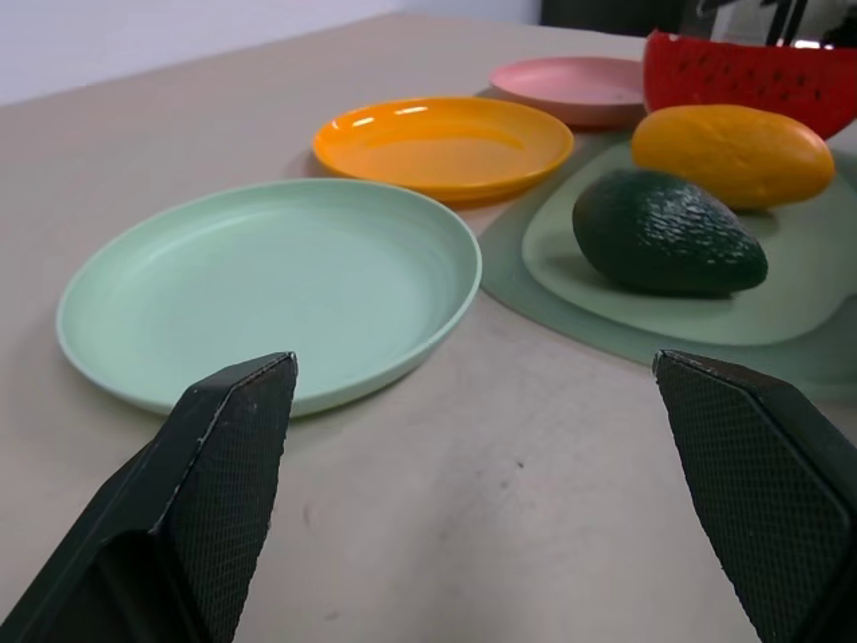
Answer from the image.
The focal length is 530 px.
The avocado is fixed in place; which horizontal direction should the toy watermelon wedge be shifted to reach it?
left
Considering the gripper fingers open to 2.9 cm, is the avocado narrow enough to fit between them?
no
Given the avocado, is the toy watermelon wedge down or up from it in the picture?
up
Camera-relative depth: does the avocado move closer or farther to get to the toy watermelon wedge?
farther
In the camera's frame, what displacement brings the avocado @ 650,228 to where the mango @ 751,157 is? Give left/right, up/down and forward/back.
7.9 cm right; 4.9 cm up; 5.4 cm forward
